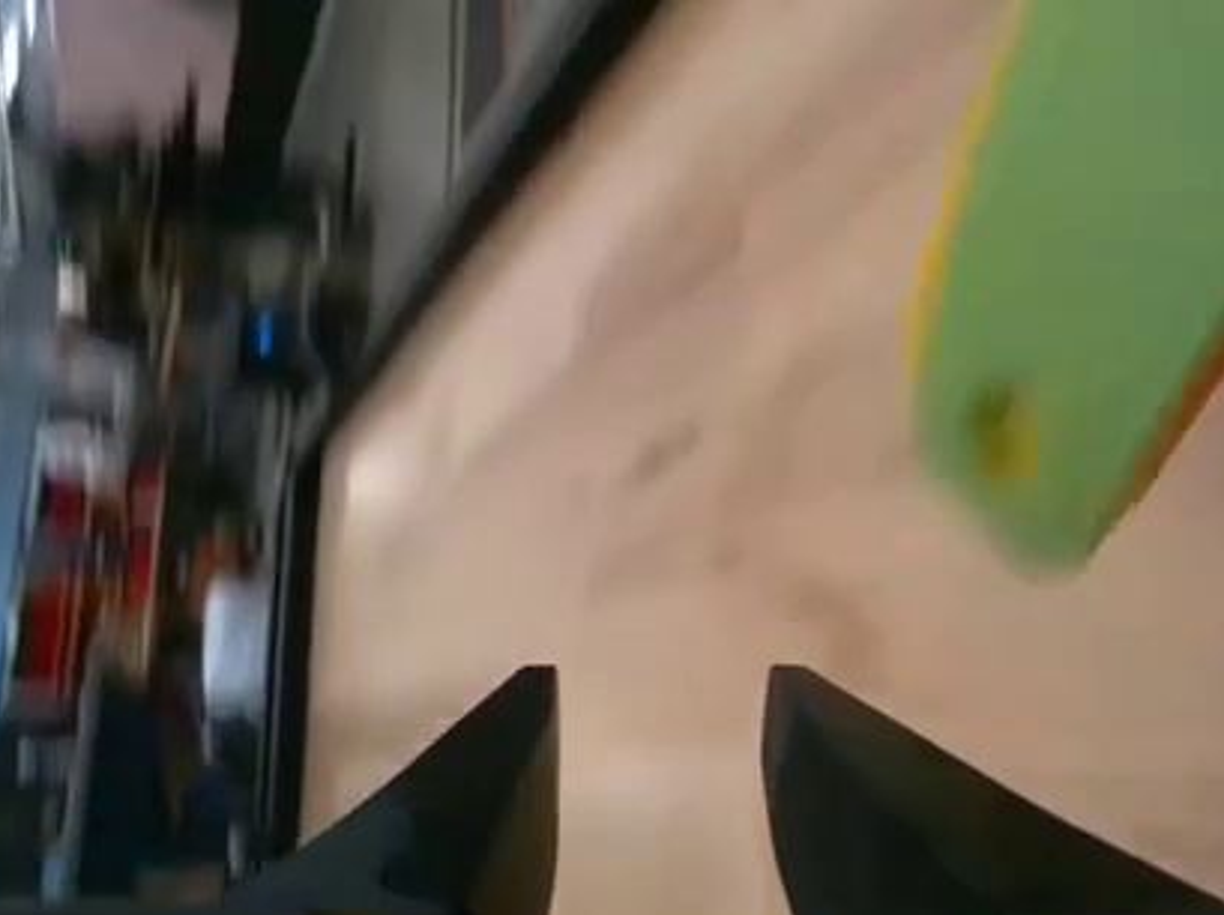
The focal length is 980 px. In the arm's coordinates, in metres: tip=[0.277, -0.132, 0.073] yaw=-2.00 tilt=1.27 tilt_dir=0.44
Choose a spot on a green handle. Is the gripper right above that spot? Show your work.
Green handle: at (1099, 285)
Where the gripper would land: (1170, 744)
Error right in the picture: about 0.049 m, after correcting for the viewing angle (in raw pixels, the point is left of the landing spot)
Error up in the picture: about 0.031 m
Picture right, in the arm's axes = (cos(yaw), sin(yaw)) = (cos(-2.00), sin(-2.00)) = (-0.416, -0.909)
Picture up, in the arm's axes = (-sin(yaw), cos(yaw)) = (0.909, -0.416)
Move = error right * picture right + error up * picture up = 0.049 * (-0.416, -0.909) + 0.031 * (0.909, -0.416) = (0.008, -0.057) m
New position = tip + move = (0.277, -0.132) + (0.008, -0.057) = (0.285, -0.189) m
Distance to move = sqrt(0.008^2 + (-0.057)^2) = 0.058 m
Lined up (within 0.02 m)? 0.058 >= 0.02, so no
